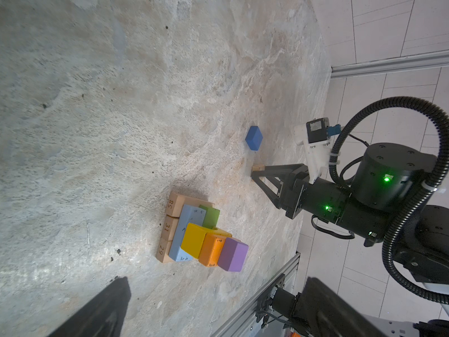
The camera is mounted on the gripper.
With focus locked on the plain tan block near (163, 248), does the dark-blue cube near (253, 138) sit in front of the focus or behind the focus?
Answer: behind the focus
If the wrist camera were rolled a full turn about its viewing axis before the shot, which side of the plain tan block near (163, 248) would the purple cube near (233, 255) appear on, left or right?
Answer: right
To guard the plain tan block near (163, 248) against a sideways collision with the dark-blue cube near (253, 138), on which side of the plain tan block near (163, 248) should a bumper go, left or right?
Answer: right
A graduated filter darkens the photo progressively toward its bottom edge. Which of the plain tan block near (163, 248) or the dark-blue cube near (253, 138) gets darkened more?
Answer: the plain tan block
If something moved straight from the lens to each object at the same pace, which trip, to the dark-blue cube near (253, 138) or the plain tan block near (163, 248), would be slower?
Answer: the dark-blue cube
